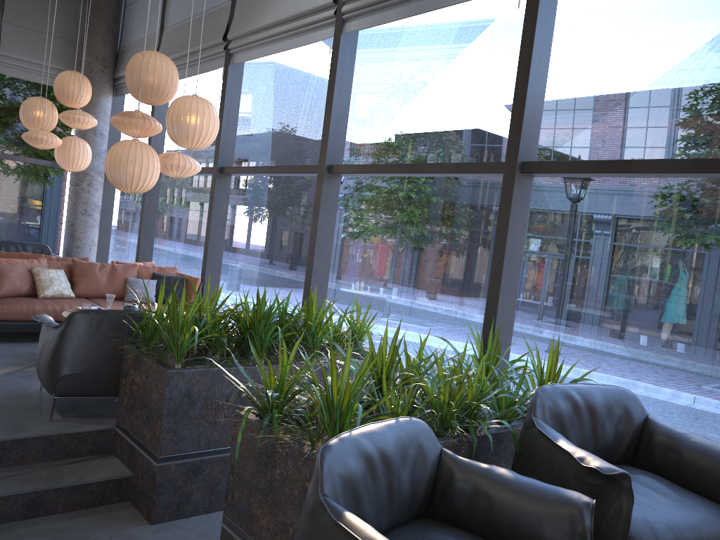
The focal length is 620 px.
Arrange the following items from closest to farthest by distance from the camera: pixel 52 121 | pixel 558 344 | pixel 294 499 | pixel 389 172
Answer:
1. pixel 294 499
2. pixel 558 344
3. pixel 389 172
4. pixel 52 121

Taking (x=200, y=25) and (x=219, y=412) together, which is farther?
(x=200, y=25)

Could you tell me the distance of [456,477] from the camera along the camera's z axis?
242cm

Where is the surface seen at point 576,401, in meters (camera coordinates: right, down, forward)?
(1.06, 0.65, 3.05)

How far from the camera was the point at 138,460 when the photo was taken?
12.3 feet

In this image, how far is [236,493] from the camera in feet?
9.43

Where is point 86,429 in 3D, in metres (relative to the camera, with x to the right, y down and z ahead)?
(-1.74, 1.01, 3.96)

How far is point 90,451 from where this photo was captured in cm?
399

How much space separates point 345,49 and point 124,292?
144 inches

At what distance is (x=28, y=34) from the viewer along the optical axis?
9422 millimetres

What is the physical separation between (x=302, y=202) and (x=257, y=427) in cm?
364

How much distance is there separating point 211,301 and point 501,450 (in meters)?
2.12

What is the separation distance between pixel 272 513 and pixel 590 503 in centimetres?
128

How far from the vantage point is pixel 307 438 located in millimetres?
2701

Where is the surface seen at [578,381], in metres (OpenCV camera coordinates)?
(1.21, 0.62, 3.46)

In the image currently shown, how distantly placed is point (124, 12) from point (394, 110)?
22.2 ft

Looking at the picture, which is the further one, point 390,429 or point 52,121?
point 52,121

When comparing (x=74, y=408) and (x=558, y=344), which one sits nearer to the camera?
(x=558, y=344)

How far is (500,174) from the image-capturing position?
13.8 ft

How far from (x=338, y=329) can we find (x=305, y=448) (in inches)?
80.5

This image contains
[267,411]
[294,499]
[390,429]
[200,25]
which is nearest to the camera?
[390,429]

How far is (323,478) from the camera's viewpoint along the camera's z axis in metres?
1.96

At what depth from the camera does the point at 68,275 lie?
6.90 meters
